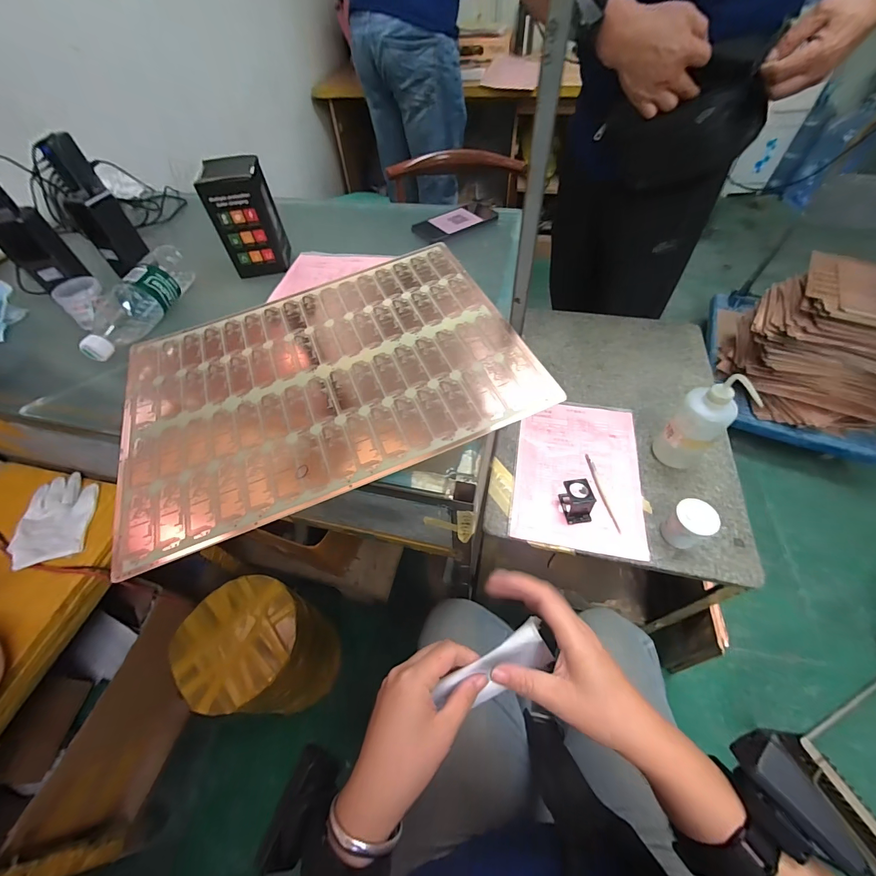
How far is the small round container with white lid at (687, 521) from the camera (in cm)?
57.1
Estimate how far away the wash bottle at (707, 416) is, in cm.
60.1
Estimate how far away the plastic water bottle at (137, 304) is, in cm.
57.3
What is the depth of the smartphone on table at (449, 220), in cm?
71.7
